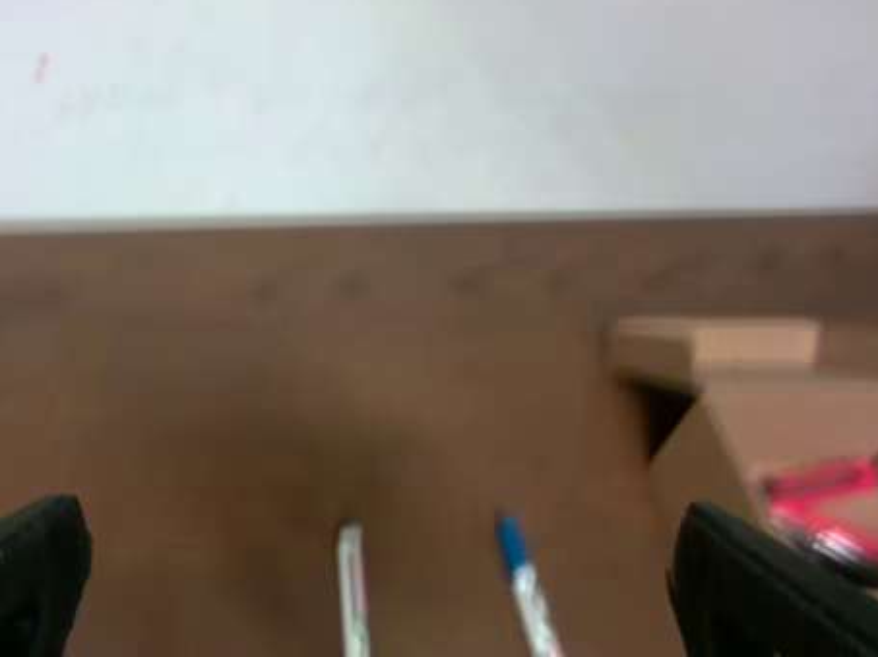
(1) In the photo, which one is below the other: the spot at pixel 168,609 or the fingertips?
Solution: the spot at pixel 168,609
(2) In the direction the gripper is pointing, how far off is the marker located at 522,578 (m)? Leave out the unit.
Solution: 0.228
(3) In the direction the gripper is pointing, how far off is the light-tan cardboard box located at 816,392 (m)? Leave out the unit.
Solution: 0.285
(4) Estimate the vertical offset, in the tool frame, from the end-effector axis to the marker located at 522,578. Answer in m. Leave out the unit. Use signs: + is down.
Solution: 0.276
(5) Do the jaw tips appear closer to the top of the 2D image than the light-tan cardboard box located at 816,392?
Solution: nope
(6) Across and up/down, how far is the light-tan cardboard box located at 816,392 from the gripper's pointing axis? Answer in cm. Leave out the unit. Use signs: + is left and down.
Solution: (-30.0, 16.4)
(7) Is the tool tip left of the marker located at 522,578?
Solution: yep
